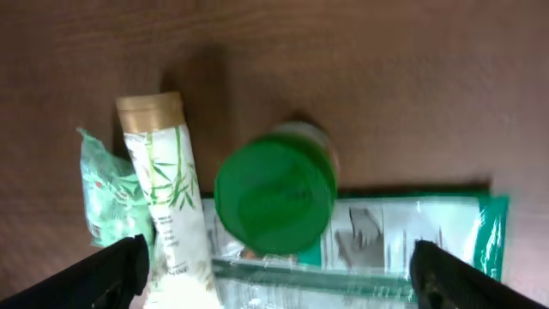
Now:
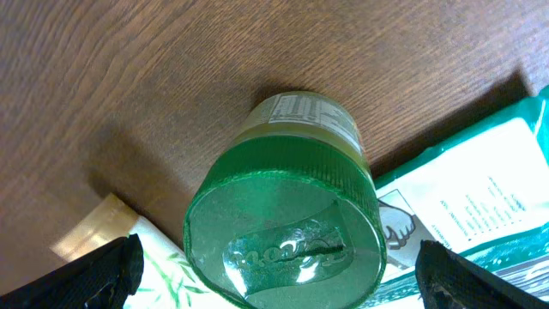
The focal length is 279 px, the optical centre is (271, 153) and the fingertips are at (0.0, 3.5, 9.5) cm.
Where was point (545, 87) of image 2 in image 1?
[499, 194]
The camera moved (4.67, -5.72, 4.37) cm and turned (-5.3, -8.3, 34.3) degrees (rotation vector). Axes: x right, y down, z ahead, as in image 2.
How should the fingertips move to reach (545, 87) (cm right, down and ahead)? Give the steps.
Same point in image 1: (499, 194)
Lens distortion: small
With the camera's turn undone = (499, 194) rotated by (5.3, 8.3, -34.3) degrees = (550, 3)
Disparity in y = 3 - 87 = -84 px
Pixels from centre = 3 - 153 = -150 px
Depth = (focal length * move down - pixels from centre * move ahead) / disparity = (279 * (-5.72) - (-150) * 4.37) / (-84) = (-1595.88 - (-655.5)) / (-84) = -940.38 / (-84) = 11.2 cm
Right of the camera = (x - centre x) * depth / focal length = (545 - 271) * 11.2 / 279 = 11.0 cm
Down from the camera = (y - centre y) * depth / focal length = (87 - 153) * 11.2 / 279 = -2.6 cm
From the fingertips = (right, down, depth) - fingertips = (11.0, -2.6, 11.2) - (0.0, 3.5, 9.5) = (11.0, -6.1, 1.7) cm
Would closing now pinch that exact spot? no
